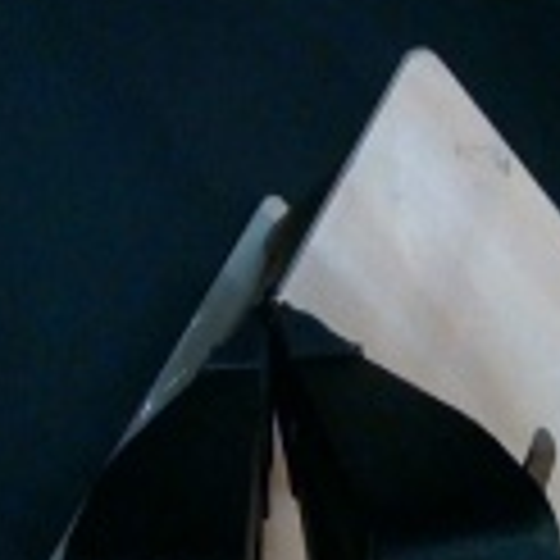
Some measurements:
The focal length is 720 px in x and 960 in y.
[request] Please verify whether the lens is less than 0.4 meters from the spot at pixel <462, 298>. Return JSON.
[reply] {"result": true}
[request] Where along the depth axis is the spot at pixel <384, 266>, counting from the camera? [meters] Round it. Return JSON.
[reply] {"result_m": 0.16}
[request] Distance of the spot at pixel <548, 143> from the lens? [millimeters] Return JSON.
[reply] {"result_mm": 343}
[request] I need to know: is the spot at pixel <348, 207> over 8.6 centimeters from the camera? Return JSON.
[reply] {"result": true}
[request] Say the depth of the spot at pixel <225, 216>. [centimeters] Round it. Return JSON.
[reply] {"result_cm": 26}
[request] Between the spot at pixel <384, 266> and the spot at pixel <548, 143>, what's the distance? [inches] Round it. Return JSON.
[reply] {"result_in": 8}
